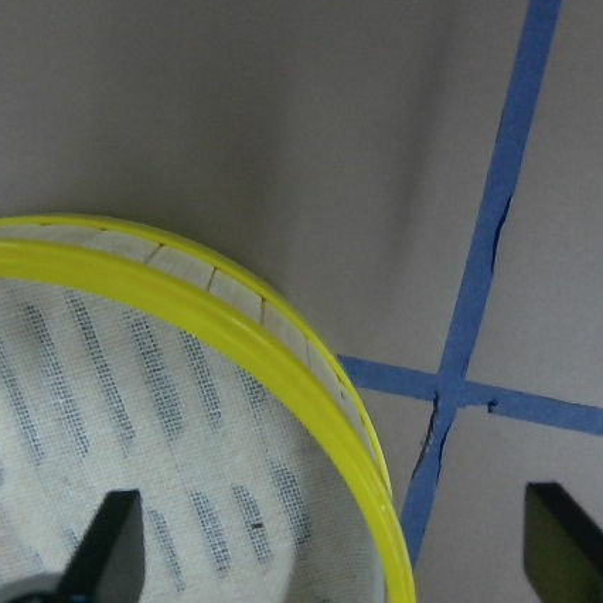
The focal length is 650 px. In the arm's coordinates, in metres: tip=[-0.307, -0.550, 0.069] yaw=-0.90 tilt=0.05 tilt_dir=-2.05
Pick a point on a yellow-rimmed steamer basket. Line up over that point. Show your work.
Yellow-rimmed steamer basket: pixel (27, 365)
Going straight down, the gripper lands at: (319, 443)
Error right in the picture ≈ -0.086 m
Error up in the picture ≈ 0.026 m
Picture right, in the arm's axes = (cos(yaw), sin(yaw)) = (cos(-0.90), sin(-0.90)) = (0.622, -0.783)
Picture up, in the arm's axes = (-sin(yaw), cos(yaw)) = (0.783, 0.622)
Move = error right × picture right + error up × picture up = -0.086 × (0.622, -0.783) + 0.026 × (0.783, 0.622) = (-0.033, 0.084) m
New position = tip + move = (-0.307, -0.550) + (-0.033, 0.084) = (-0.340, -0.466) m
Distance to move = √((-0.033)² + 0.084²) = 0.090 m
Already lined up (within 0.02 m)? 0.090 ≥ 0.02, so no
